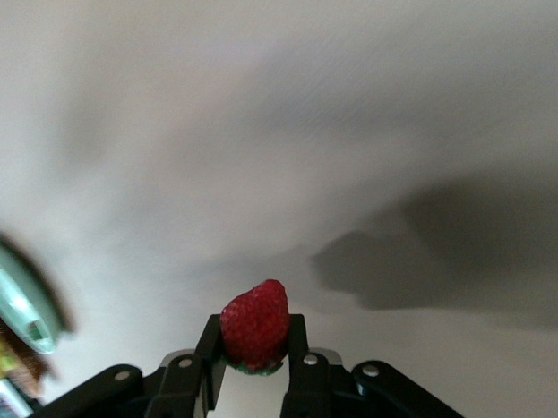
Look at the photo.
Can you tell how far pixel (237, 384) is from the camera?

28.0 cm

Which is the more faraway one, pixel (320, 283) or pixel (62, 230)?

pixel (62, 230)

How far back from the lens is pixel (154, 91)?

17.6 cm

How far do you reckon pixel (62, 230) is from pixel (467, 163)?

34.5 cm

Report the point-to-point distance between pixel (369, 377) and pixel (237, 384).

20.5 cm

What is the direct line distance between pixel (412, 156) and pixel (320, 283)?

8.3 cm

